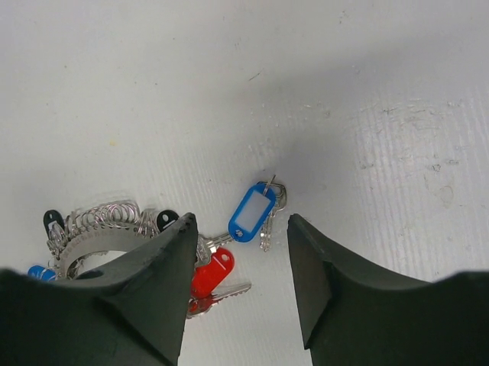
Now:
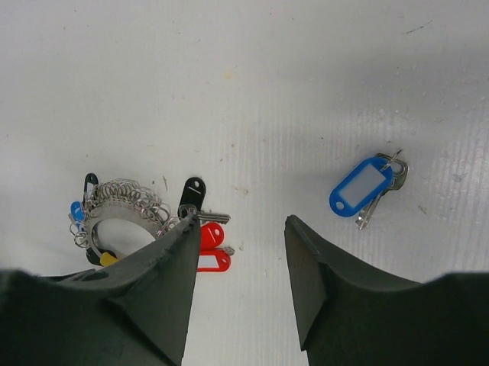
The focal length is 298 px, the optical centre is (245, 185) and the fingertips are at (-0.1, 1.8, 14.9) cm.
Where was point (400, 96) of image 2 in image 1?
[261, 130]
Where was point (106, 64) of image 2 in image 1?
out of view
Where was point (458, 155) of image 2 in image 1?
[318, 168]
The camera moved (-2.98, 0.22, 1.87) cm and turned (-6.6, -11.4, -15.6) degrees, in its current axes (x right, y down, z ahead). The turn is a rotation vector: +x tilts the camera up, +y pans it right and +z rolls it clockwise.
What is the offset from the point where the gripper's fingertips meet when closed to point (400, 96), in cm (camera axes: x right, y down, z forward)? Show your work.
Same point in image 1: (261, 130)
Lens distortion: small
Corrected for the turn = (261, 130) rotated by (6.6, 11.4, 15.6) degrees = (343, 106)
Parallax in x = 343 - 400 = -57 px
Pixels from centre = 343 - 245 = 98 px
Depth = (focal length * move right - pixels from centre * move ahead) / parallax = (298 * (-2.98) - 98 * 1.87) / (-57) = (-888.04 - 183.26) / (-57) = -1071.3 / (-57) = 18.8 cm
Right of the camera = (x - centre x) * depth / focal length = (400 - 245) * 18.8 / 298 = 9.8 cm
Down from the camera = (y - centre y) * depth / focal length = (96 - 185) * 18.8 / 298 = -5.6 cm
From the fingertips = (right, down, depth) - fingertips = (9.8, -5.6, 18.8) - (-0.1, 1.8, 14.9) = (9.9, -7.4, 3.9) cm
Between the fingers? no
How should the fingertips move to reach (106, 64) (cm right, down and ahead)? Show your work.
Same point in image 1: out of view, so can't triangulate
Estimated depth: about 30.6 cm
Right of the camera: about -14.4 cm
Down from the camera: about -12.6 cm
From the fingertips = (right, down, depth) - fingertips = (-14.4, -12.6, 30.6) - (-0.1, 1.8, 14.9) = (-14.3, -14.4, 15.7) cm
Between the fingers? no
